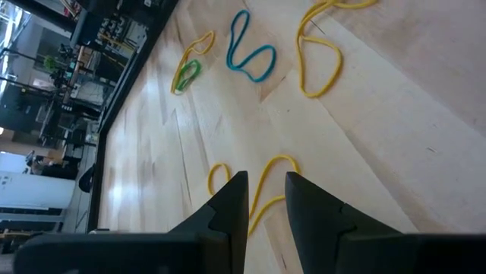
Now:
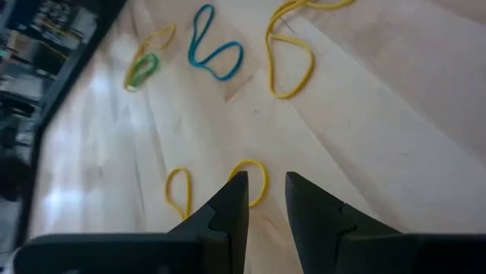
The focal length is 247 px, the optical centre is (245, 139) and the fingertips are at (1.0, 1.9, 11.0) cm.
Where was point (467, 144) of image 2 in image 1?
out of view
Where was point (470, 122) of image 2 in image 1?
out of view
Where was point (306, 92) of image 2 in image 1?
[335, 91]
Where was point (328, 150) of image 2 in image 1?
[355, 146]
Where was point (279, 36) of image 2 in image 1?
[309, 37]
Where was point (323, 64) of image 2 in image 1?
[351, 62]
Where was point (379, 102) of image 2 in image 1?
[406, 98]
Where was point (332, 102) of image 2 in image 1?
[359, 99]
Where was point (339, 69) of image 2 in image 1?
[366, 67]
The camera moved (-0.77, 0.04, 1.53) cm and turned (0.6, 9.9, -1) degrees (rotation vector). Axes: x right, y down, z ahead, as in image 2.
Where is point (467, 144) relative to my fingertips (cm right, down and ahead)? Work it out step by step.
Same point in image 1: out of view, so can't triangulate
Estimated depth ≈ 10.2 cm
Right of the camera = (x - centre x) * depth / focal length = (467 - 245) * 10.2 / 247 = 9.2 cm
Down from the camera = (y - centre y) * depth / focal length = (144 - 139) * 10.2 / 247 = 0.2 cm
Offset = (right, down, depth) - fingertips = (9.2, 0.2, 10.2) - (1.0, 1.9, 11.0) = (8.2, -1.7, -0.8) cm
Is that point where the fingertips would close? no
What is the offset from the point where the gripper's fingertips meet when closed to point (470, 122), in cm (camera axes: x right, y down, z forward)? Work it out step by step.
Same point in image 1: out of view, so can't triangulate
Estimated depth ≈ 10.4 cm
Right of the camera = (x - centre x) * depth / focal length = (470 - 245) * 10.4 / 247 = 9.5 cm
Down from the camera = (y - centre y) * depth / focal length = (122 - 139) * 10.4 / 247 = -0.7 cm
Offset = (right, down, depth) - fingertips = (9.5, -0.7, 10.4) - (1.0, 1.9, 11.0) = (8.5, -2.6, -0.6) cm
Is that point where the fingertips would close? no
